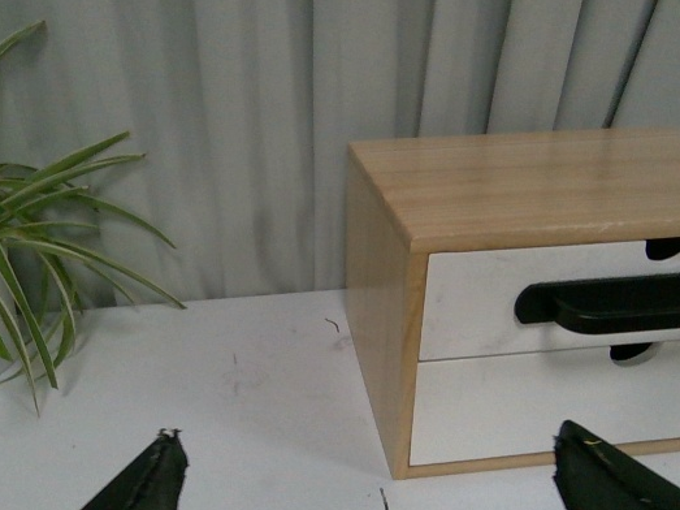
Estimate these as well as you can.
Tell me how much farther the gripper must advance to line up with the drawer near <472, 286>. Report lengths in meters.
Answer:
0.213 meters ahead.
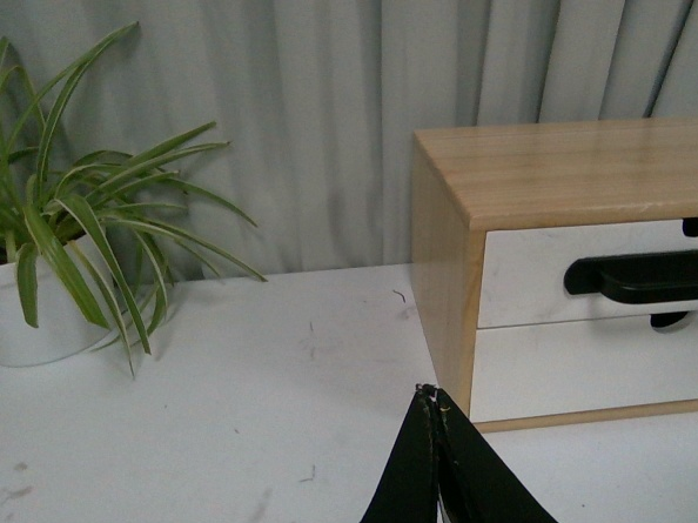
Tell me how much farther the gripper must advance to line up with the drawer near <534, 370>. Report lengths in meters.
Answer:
0.219 meters ahead.
